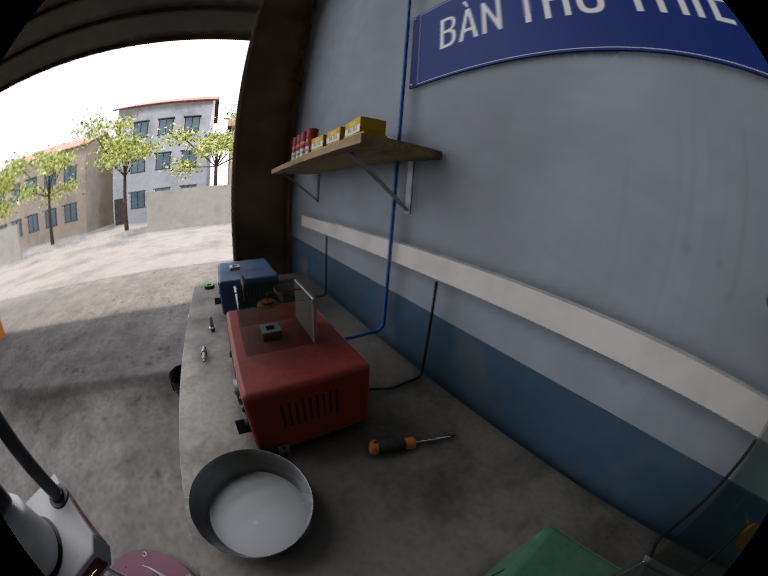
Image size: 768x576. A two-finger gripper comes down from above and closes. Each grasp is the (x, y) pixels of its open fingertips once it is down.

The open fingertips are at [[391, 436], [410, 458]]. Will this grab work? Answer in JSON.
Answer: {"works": true}

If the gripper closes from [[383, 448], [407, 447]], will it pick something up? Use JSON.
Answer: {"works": false, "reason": "too_narrow"}

